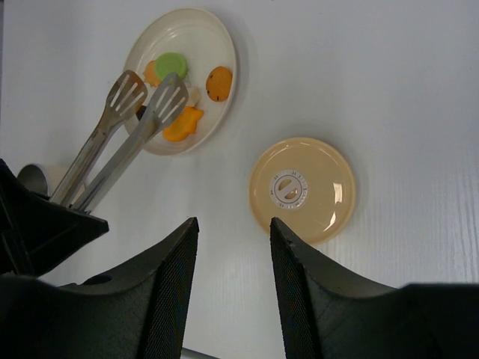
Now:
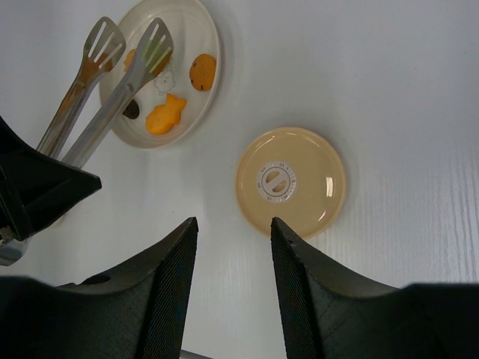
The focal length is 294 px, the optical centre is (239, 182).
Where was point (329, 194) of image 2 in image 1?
[338, 201]
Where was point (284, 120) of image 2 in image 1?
[297, 131]
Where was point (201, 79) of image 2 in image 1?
[217, 90]
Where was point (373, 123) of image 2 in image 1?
[382, 134]
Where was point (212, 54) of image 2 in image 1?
[229, 67]
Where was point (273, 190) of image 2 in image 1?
[285, 197]
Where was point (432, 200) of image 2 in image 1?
[439, 210]
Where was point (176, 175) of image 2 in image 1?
[191, 181]
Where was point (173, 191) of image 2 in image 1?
[188, 196]
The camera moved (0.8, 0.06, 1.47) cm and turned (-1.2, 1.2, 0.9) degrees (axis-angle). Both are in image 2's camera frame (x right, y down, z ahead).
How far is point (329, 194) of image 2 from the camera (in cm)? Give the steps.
In image 1: (338, 201)
Lens distortion: small
Corrected for the turn = (338, 201) rotated by (1.2, -1.2, -0.9) degrees = (331, 193)
Shift in x = 331 − 329 = 2 px, too small to triangulate
Depth ≈ 27.9 cm
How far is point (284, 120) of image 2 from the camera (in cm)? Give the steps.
In image 1: (297, 131)
Lens distortion: small
Corrected for the turn = (297, 131) rotated by (1.2, -1.2, -0.9) degrees = (290, 124)
Shift in x = 290 − 284 = 6 px, too small to triangulate
Depth ≈ 31.0 cm
